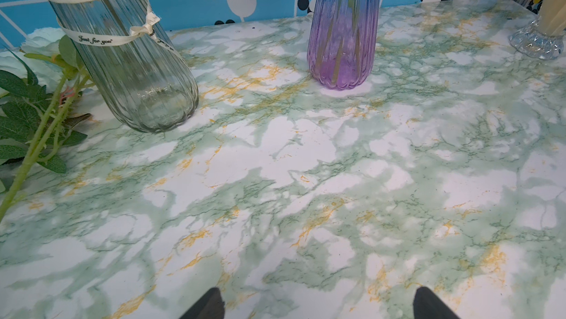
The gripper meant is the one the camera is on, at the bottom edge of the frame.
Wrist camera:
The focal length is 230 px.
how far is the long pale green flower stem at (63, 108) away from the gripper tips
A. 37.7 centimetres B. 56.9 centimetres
A
